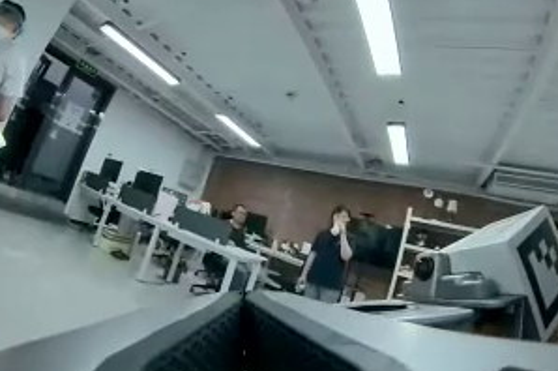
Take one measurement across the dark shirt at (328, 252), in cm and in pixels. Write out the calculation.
Real span ≈ 51.4 cm
Edge pixels: (323, 285), (332, 233)
Span in pixels = √((332 − 323)² + (285 − 233)²) = 53 px
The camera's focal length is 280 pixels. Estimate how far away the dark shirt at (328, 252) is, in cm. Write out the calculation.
Depth = focal length × real span ÷ span in pixels = 280 × 51.4 ÷ 53 = 271.5 cm
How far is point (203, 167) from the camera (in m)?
5.658
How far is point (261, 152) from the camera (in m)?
5.410
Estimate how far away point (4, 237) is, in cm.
243.6
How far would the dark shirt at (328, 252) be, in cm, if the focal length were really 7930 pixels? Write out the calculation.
Depth = focal length × real span ÷ span in pixels = 7930 × 51.4 ÷ 53 = 7690.6 cm
